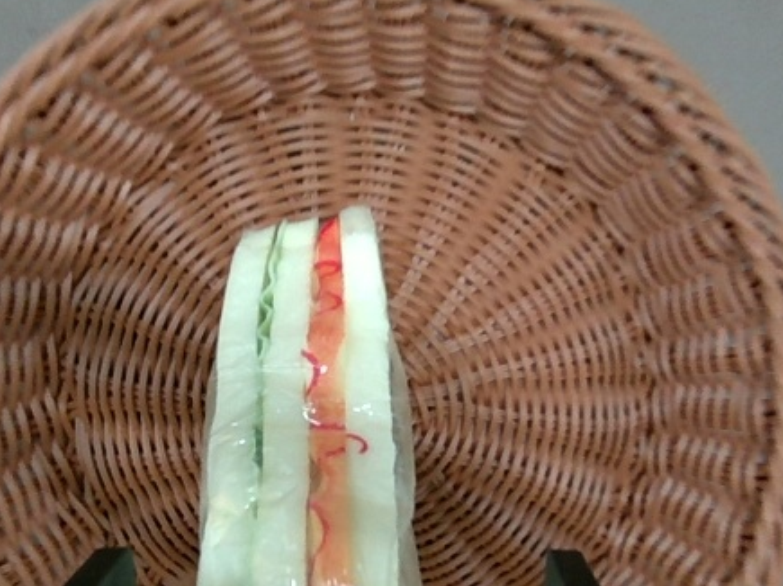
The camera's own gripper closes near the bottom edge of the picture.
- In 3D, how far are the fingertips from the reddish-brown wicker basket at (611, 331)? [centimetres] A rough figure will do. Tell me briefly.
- Looks like 14 centimeters.
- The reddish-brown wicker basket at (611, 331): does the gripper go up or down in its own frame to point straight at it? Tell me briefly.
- It's up.
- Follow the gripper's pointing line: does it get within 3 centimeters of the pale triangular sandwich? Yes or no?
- Yes.
